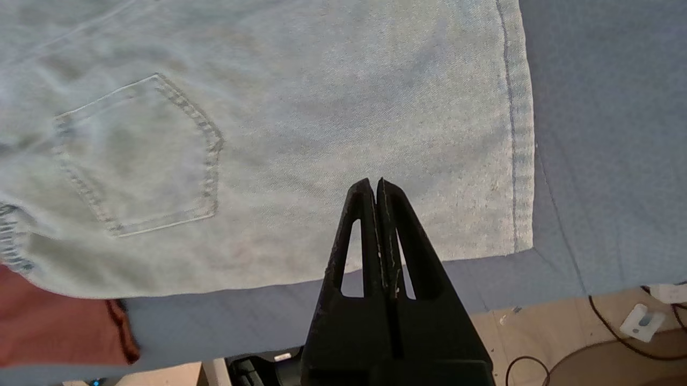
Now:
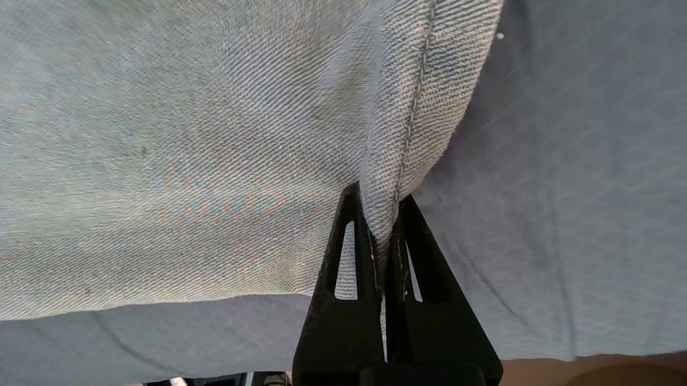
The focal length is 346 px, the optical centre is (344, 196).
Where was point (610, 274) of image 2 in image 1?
[593, 238]
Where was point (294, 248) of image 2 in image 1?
[448, 235]
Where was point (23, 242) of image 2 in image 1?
[323, 241]
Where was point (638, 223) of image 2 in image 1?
[598, 213]
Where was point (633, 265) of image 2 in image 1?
[602, 233]
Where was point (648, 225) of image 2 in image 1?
[603, 214]
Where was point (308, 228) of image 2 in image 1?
[455, 225]
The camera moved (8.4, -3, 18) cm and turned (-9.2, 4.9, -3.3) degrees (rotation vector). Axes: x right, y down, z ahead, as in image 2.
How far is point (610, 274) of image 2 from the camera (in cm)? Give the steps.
In image 1: (593, 238)
Lens distortion: small
Without the rotation = (593, 238) rotated by (9.2, -4.9, 3.3) degrees = (548, 194)
Shift in y = 194 - 274 = -80 px
Pixels from centre = 194 - 196 = -2 px
Depth = (focal length * move down - pixels from centre * move ahead) / shift = (346 * (-3) - (-2) * 18) / (-80) = (-1038 - (-36)) / (-80) = -1002 / (-80) = 12.5 cm
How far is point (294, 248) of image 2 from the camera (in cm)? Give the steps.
In image 1: (448, 235)
Lens distortion: small
Without the rotation = (448, 235) rotated by (9.2, -4.9, 3.3) degrees = (415, 184)
Shift in x = 415 - 294 = 121 px
Pixels from centre = 415 - 344 = 71 px
Depth = (focal length * move right - pixels from centre * move ahead) / shift = (346 * 8.4 - 71 * 18) / 121 = (2906.4 - 1278) / 121 = 1628.4 / 121 = 13.5 cm
